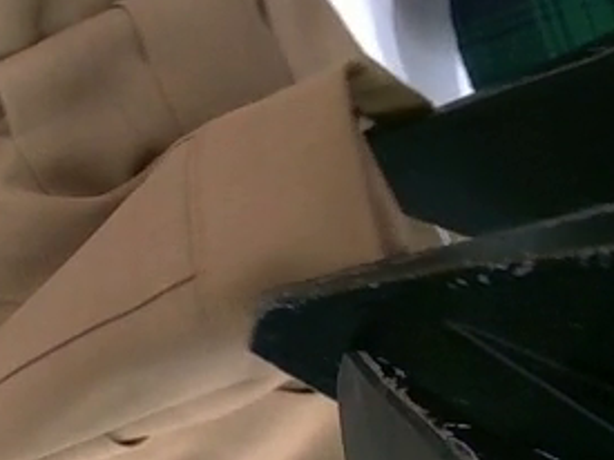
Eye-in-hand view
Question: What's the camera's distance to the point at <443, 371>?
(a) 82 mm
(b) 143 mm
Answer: (b) 143 mm

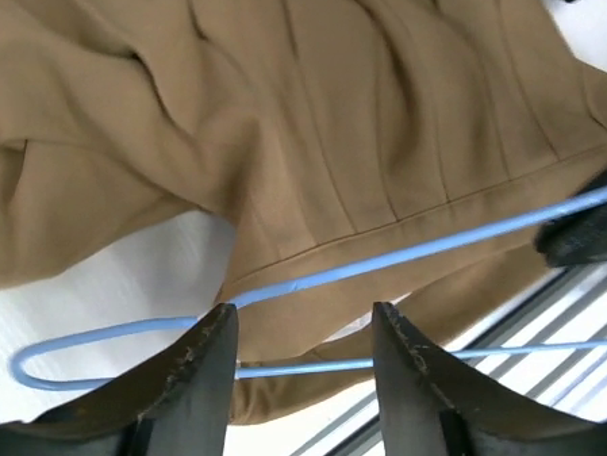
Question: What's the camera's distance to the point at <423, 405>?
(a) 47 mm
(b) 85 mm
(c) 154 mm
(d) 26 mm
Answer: (b) 85 mm

